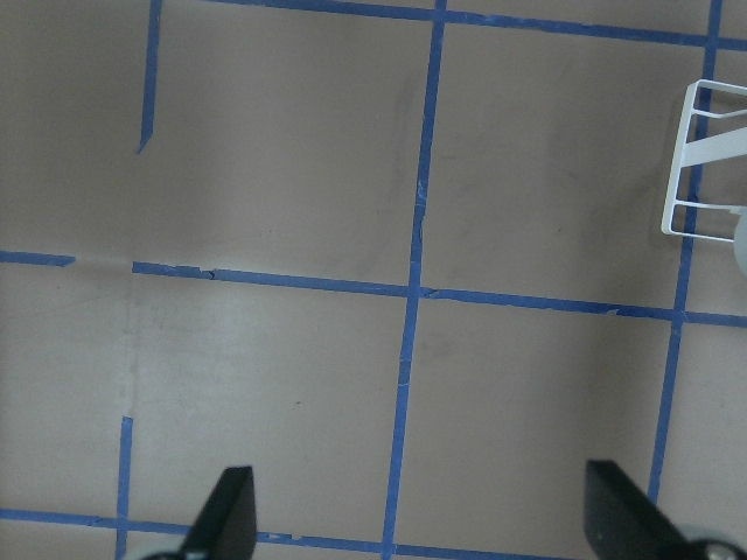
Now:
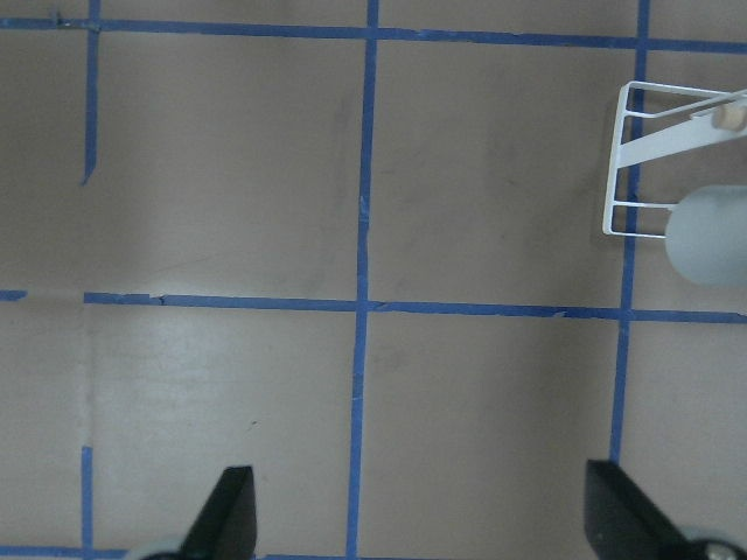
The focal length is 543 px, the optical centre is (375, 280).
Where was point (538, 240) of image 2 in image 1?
[595, 235]
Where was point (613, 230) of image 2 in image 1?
[672, 229]
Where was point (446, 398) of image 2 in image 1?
[492, 389]
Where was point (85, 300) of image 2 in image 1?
[134, 269]
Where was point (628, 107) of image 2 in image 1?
[695, 106]
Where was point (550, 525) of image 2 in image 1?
hidden
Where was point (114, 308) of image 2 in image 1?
[164, 280]
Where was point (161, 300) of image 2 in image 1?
[211, 274]
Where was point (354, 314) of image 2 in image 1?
[405, 299]
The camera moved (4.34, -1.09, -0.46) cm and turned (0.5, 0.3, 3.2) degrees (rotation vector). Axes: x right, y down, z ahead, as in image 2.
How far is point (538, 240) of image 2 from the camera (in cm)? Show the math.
Match in image 1: (595, 235)
Lens distortion: small
Without the rotation = (595, 235) rotated by (-0.5, -0.3, -3.2) degrees = (589, 228)
Parallax in x = 589 - 538 = 51 px
Pixels from centre = 589 - 375 = 214 px
Depth = (focal length * move right - pixels from centre * move ahead) / parallax = (543 * 4.34 - 214 * (-0.46)) / 51 = (2356.62 - (-98.44)) / 51 = 2455.06 / 51 = 48.1 cm
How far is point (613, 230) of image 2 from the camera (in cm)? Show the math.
Match in image 1: (672, 229)
Lens distortion: small
Without the rotation = (672, 229) rotated by (-0.5, -0.3, -3.2) degrees = (665, 218)
Parallax in x = 665 - 613 = 52 px
Pixels from centre = 665 - 375 = 290 px
Depth = (focal length * move right - pixels from centre * move ahead) / parallax = (543 * 4.34 - 290 * (-0.46)) / 52 = (2356.62 - (-133.4)) / 52 = 2490.02 / 52 = 47.9 cm
